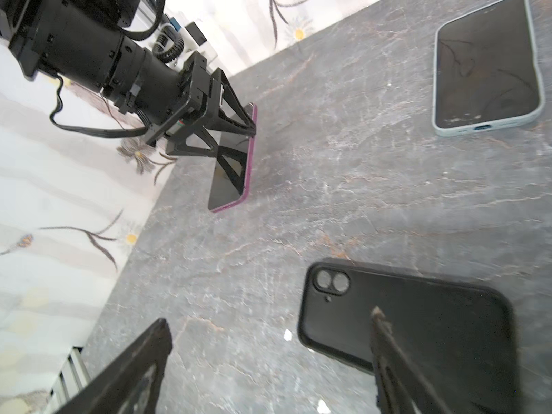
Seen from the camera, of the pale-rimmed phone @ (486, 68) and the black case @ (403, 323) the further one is the pale-rimmed phone.
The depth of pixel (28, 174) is 43.5 cm.
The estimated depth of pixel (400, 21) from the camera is 33.9 cm.
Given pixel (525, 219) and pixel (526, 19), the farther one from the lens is pixel (526, 19).
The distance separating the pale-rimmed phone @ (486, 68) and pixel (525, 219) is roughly 14.4 cm.
